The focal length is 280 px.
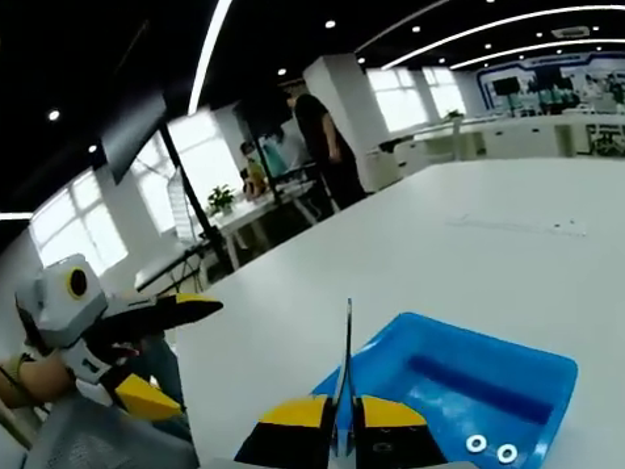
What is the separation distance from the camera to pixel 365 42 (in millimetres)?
3473

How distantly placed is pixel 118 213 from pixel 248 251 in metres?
2.18

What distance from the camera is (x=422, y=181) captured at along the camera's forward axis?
906mm

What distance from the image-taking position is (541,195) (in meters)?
0.45

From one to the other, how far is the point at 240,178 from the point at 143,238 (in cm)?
172.8

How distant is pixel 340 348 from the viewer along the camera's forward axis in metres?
0.30

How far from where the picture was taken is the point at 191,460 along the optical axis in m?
0.20

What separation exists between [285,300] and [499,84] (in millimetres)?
5131

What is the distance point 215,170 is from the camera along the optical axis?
12.952 feet

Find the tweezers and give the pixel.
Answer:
[345, 364]

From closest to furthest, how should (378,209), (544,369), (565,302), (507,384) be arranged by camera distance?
(544,369), (507,384), (565,302), (378,209)

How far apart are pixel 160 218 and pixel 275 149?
8.844ft

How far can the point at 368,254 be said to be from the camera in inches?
20.47

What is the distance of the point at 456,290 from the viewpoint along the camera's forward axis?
1.019ft

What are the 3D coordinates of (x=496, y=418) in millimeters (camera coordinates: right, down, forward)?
(135, 135, 138)

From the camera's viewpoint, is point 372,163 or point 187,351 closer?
point 187,351

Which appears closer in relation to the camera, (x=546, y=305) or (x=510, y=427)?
(x=510, y=427)

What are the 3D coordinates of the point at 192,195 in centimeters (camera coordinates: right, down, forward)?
(-43.0, -14.6, 92.2)
